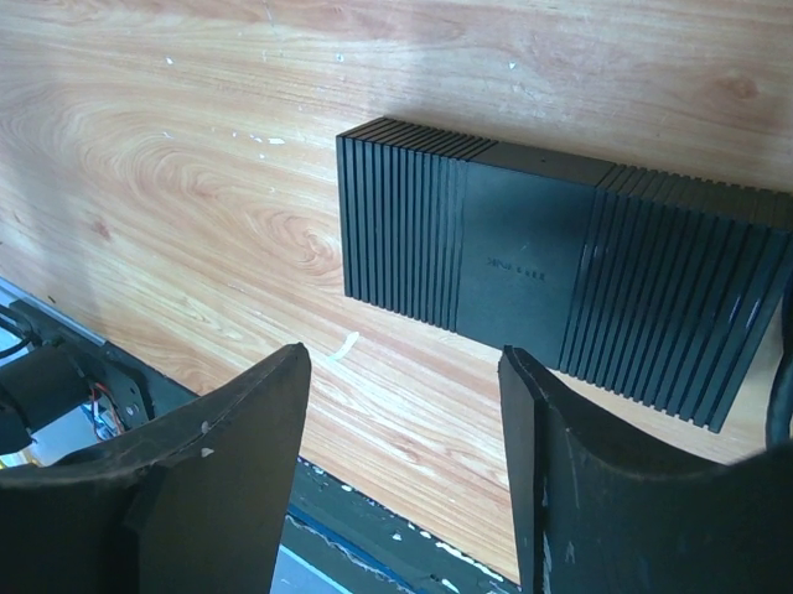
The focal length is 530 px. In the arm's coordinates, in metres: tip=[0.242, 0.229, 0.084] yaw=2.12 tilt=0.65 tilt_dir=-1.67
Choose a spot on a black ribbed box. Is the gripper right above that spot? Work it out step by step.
Black ribbed box: pixel (607, 265)
Where the gripper would land: (469, 293)
Error right in the picture: about 0.044 m
Error up in the picture: about 0.021 m
Picture right, in the arm's axes = (cos(yaw), sin(yaw)) = (cos(2.12), sin(2.12)) = (-0.522, 0.853)
Picture up, in the arm's axes = (-sin(yaw), cos(yaw)) = (-0.853, -0.522)
Move = error right * picture right + error up * picture up = 0.044 * (-0.522, 0.853) + 0.021 * (-0.853, -0.522) = (-0.041, 0.027) m
Target = tip + move = (0.242, 0.229) + (-0.041, 0.027) = (0.201, 0.256) m
Distance to move = sqrt((-0.041)^2 + 0.027^2) = 0.049 m
Lined up (within 0.02 m)? 0.049 >= 0.02, so no
